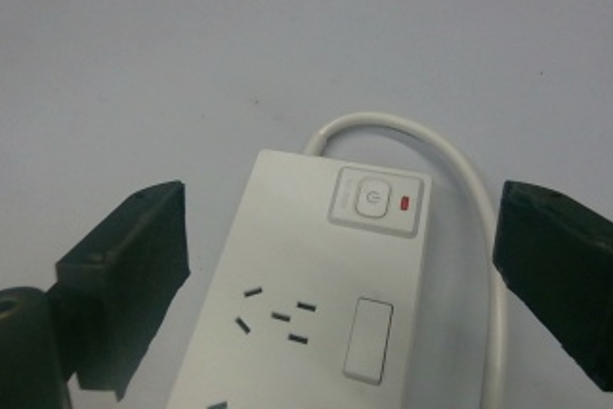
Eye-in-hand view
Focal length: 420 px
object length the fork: no fork in this image
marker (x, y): not in frame
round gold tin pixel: no round gold tin in view
